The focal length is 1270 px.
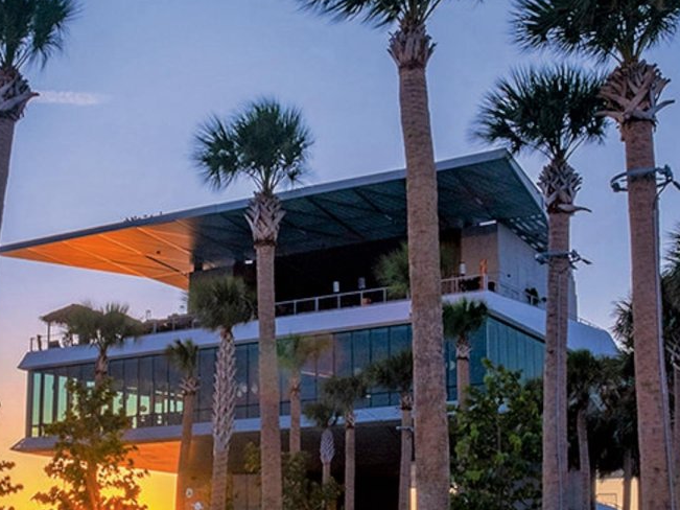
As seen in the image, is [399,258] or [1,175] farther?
[399,258]

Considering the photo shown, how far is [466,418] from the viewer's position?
3235 cm

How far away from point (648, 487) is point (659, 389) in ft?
4.88

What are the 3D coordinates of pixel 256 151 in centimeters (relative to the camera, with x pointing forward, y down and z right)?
(2972, -244, -196)

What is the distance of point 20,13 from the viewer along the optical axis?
21461 mm

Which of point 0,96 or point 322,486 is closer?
point 0,96

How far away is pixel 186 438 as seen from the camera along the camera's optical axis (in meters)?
45.0

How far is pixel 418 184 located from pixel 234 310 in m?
18.9

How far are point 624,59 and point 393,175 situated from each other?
102ft

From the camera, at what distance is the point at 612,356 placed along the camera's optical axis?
5528cm

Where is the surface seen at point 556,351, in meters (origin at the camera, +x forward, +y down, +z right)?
(27.29, 2.07, 4.63)

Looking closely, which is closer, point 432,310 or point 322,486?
point 432,310

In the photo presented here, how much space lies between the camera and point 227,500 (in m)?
46.5

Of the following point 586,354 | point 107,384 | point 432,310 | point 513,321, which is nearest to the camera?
point 432,310

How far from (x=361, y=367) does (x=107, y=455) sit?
64.8 feet

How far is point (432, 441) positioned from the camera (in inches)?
747

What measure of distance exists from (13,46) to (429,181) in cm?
776

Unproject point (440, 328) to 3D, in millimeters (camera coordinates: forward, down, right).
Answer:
(19549, 1135, 1542)

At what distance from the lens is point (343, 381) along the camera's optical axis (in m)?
47.4

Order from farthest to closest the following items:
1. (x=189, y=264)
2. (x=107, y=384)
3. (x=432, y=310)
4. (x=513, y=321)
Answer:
1. (x=189, y=264)
2. (x=513, y=321)
3. (x=107, y=384)
4. (x=432, y=310)

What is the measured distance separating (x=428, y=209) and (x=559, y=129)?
9.36 metres

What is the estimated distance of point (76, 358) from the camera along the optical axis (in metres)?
63.1

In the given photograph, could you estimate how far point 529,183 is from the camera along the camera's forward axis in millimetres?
54064
